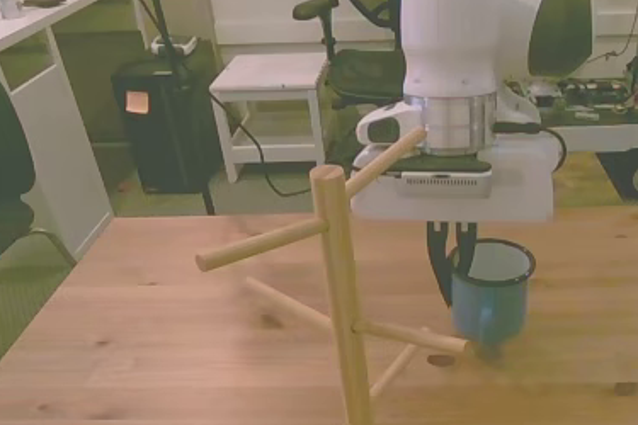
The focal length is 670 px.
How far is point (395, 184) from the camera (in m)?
0.651
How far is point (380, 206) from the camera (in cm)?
66.3
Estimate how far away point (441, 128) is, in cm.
59.6
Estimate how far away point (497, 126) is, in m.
0.626
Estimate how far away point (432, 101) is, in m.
0.588
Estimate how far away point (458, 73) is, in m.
0.580
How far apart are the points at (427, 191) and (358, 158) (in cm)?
7.4
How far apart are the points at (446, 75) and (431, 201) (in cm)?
12.6
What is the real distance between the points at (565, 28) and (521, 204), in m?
0.166
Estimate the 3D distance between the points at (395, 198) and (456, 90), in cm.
12.6
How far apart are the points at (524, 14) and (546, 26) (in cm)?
2.4
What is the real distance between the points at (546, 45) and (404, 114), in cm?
15.1
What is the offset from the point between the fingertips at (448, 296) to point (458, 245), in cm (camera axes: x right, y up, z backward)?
0.8, 5.4, 3.7
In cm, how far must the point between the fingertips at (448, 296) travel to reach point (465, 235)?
7.8
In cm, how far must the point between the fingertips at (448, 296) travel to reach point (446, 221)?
8.9
